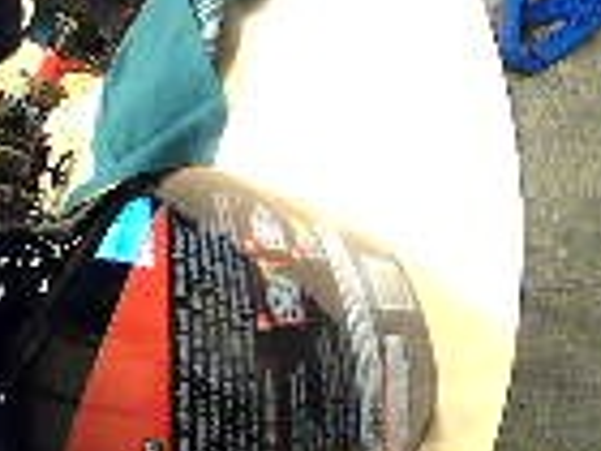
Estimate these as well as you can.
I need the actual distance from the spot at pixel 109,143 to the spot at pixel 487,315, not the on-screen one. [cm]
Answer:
34.6
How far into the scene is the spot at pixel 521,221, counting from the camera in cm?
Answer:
11.5
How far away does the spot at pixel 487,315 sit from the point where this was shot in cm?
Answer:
11.8
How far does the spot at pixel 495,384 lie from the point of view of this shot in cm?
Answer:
11.0
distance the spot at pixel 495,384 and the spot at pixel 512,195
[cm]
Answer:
7.3
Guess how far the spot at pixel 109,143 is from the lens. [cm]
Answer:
29.8
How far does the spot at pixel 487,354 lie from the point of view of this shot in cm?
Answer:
11.5
